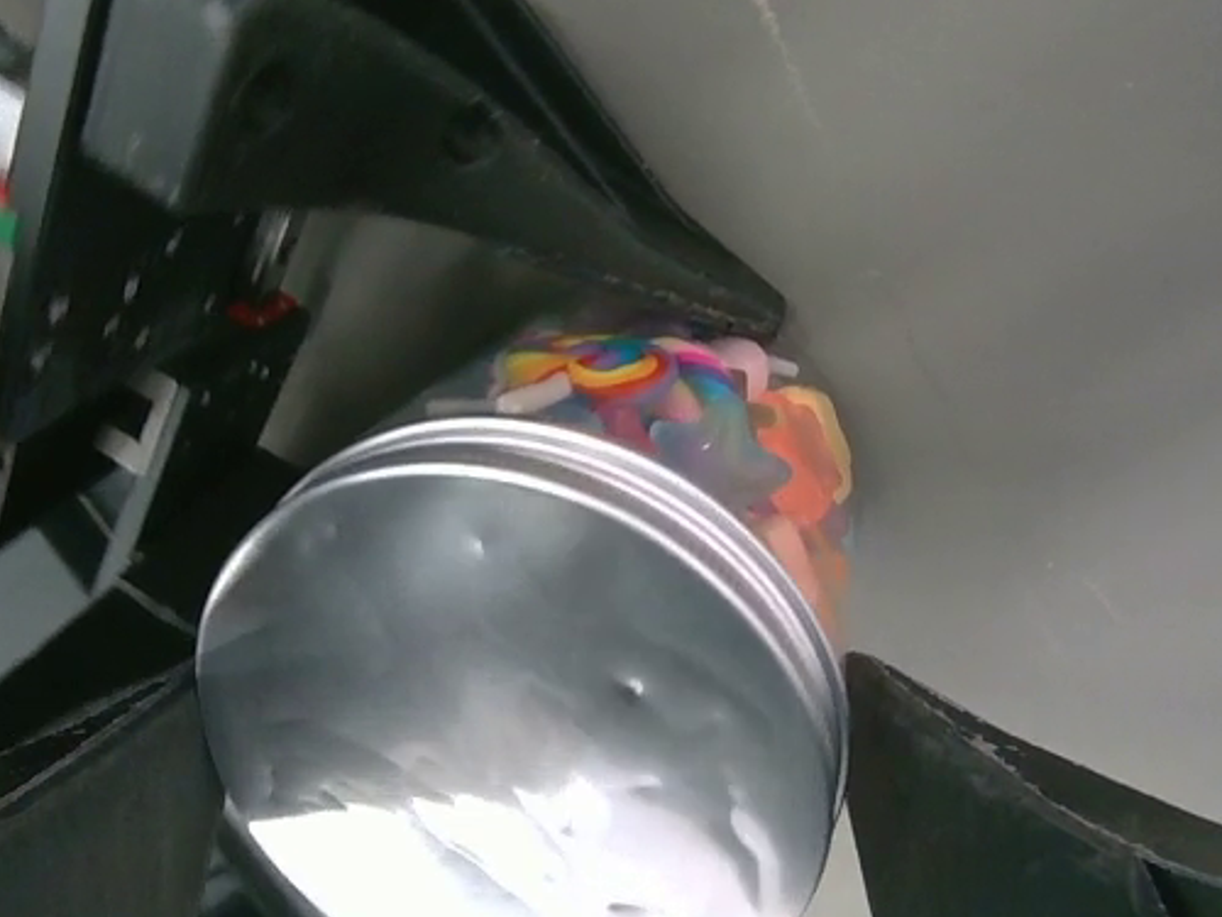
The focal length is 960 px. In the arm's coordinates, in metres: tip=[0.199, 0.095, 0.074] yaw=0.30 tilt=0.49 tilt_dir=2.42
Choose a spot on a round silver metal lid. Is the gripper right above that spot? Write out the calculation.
Round silver metal lid: at (521, 698)
Spot straight below the gripper: (538, 678)
Error right in the picture ~ 0.009 m
Error up in the picture ~ 0.022 m, after correcting for the viewing angle (in raw pixels, the point is below the landing spot)
Picture right, in the arm's axes = (cos(yaw), sin(yaw)) = (cos(0.30), sin(0.30)) = (0.955, 0.296)
Picture up, in the arm's axes = (-sin(yaw), cos(yaw)) = (-0.296, 0.955)
Move = error right * picture right + error up * picture up = 0.009 * (0.955, 0.296) + 0.022 * (-0.296, 0.955) = (0.002, 0.024) m
Target = tip + move = (0.199, 0.095) + (0.002, 0.024) = (0.201, 0.119) m
Length of the move = sqrt(0.002**2 + 0.024**2) = 0.024 m
Lined up (within 0.02 m)? 0.024 >= 0.02, so no
